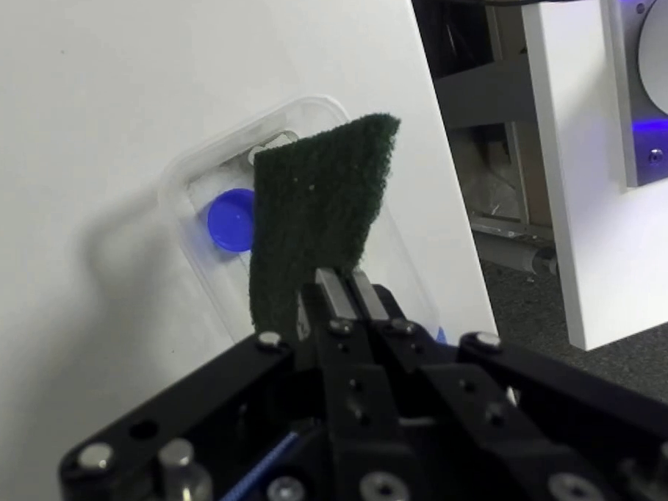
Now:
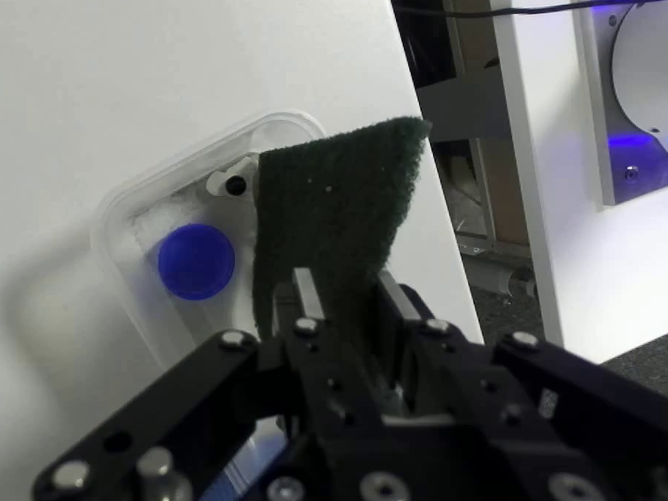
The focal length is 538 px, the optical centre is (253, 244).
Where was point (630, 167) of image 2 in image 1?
[654, 150]
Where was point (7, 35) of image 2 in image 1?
[93, 34]
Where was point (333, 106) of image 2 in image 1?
[358, 91]
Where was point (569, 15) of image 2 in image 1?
[598, 2]
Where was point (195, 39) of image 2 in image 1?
[242, 35]
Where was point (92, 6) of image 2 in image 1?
[160, 9]
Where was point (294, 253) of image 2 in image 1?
moved
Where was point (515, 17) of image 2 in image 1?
[542, 6]
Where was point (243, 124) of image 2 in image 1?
[280, 106]
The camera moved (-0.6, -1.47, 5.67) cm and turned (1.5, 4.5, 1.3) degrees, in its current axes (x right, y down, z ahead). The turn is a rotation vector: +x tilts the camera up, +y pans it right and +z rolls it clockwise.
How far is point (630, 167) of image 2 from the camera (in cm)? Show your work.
In image 1: (654, 150)
Lens distortion: small
Corrected for the turn = (654, 150) rotated by (-1.5, -4.5, -1.3) degrees = (588, 161)
Shift in x = 588 - 630 = -42 px
Pixels from centre = 588 - 253 = 335 px
Depth = (focal length * move right - pixels from centre * move ahead) / shift = (538 * (-0.6) - 335 * 5.67) / (-42) = (-322.8 - 1899.45) / (-42) = -2222.25 / (-42) = 52.9 cm
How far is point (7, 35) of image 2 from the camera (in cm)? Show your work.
In image 1: (93, 34)
Lens distortion: small
Corrected for the turn = (93, 34) rotated by (-1.5, -4.5, -1.3) degrees = (43, 49)
Shift in x = 43 - 7 = 36 px
Pixels from centre = 43 - 253 = -210 px
Depth = (focal length * move right - pixels from centre * move ahead) / shift = (538 * (-0.6) - (-210) * 5.67) / 36 = (-322.8 - (-1190.7)) / 36 = 867.9 / 36 = 24.1 cm
